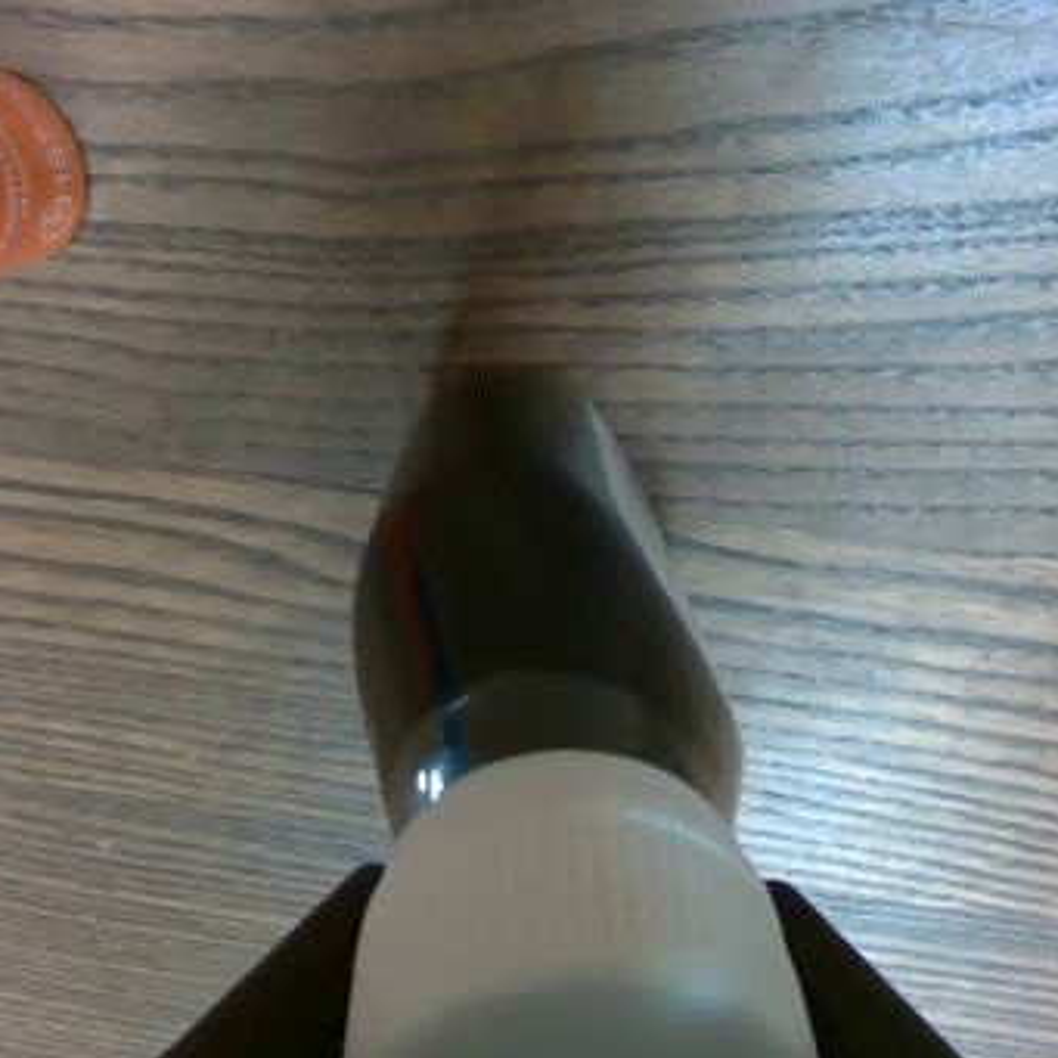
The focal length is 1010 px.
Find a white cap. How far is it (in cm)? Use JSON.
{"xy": [578, 991], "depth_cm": 6.3}
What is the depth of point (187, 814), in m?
0.199
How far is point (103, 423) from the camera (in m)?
0.165
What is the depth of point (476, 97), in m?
0.138
